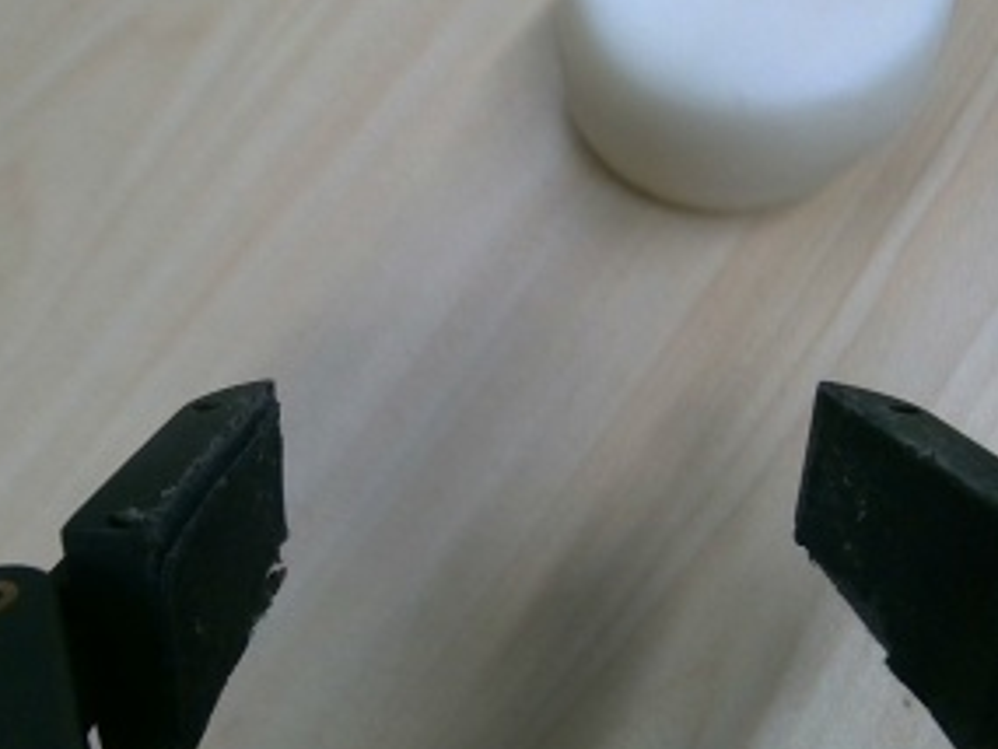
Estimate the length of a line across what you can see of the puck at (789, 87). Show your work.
Physical size ≈ 5.8 cm
Edge pixels: (569, 87), (922, 87)
Size in pixels = 922 − 569 = 353 px
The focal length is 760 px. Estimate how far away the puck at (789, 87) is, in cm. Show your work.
Depth = focal length × physical size ÷ size in pixels = 760 × 5.8 ÷ 353 = 12.5 cm
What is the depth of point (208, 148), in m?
0.170
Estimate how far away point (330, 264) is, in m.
0.158
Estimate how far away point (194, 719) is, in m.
0.072
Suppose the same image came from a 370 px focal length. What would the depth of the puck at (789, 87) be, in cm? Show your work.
Depth = focal length × physical size ÷ size in pixels = 370 × 5.8 ÷ 353 = 6.1 cm
